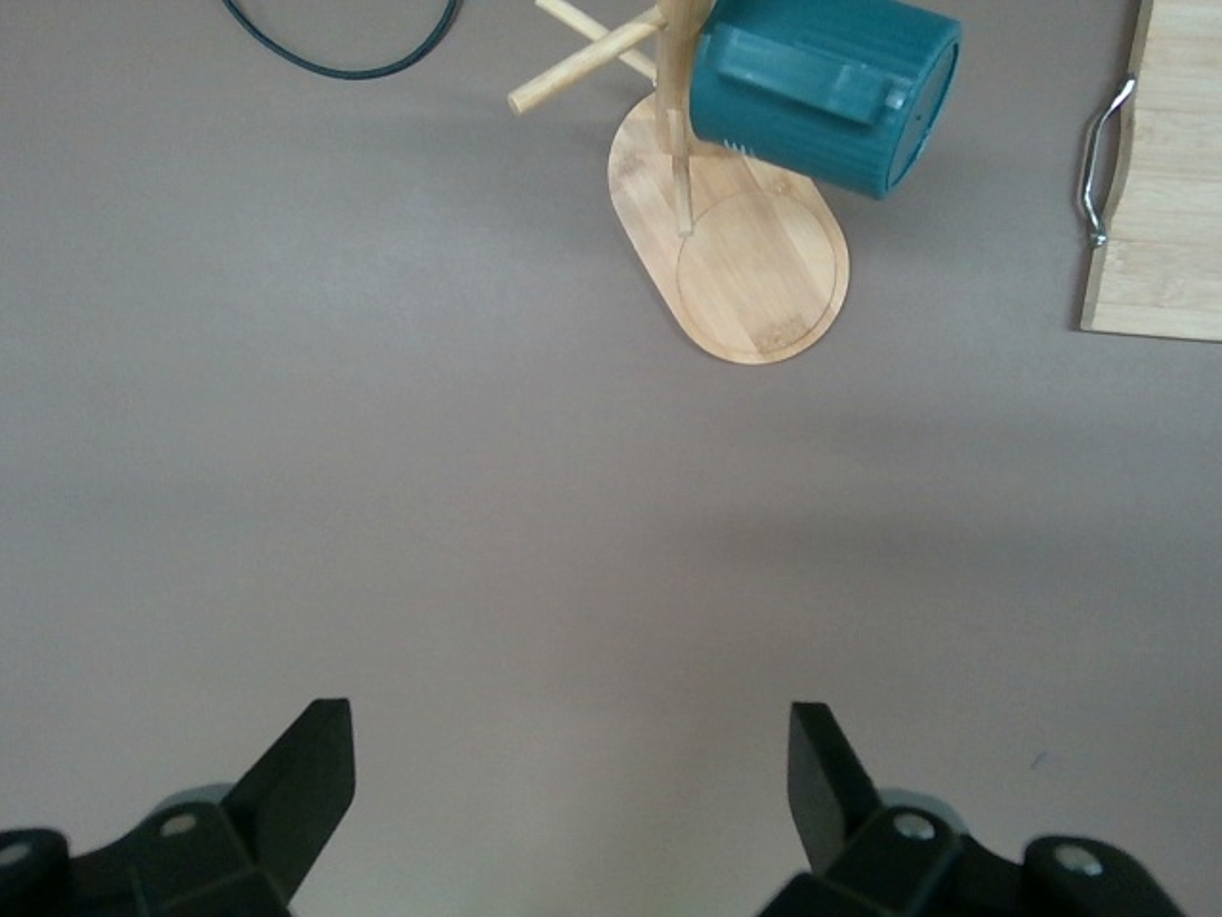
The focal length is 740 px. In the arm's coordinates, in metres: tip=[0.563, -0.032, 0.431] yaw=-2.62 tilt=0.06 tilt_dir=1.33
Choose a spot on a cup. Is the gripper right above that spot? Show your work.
Cup: pixel (820, 90)
Where the gripper would land: (628, 471)
Error right in the picture ≈ 0.089 m
Error up in the picture ≈ 0.192 m
Picture right, in the arm's axes = (cos(yaw), sin(yaw)) = (cos(-2.62), sin(-2.62)) = (-0.867, -0.498)
Picture up, in the arm's axes = (-sin(yaw), cos(yaw)) = (0.498, -0.867)
Move = error right · picture right + error up · picture up = 0.089 · (-0.867, -0.498) + 0.192 · (0.498, -0.867) = (0.018, -0.211) m
New position = tip + move = (0.563, -0.032) + (0.018, -0.211) = (0.581, -0.243) m
Length of the move = √(0.018² + (-0.211)²) = 0.212 m
Lined up (within 0.02 m)? 0.212 ≥ 0.02, so no
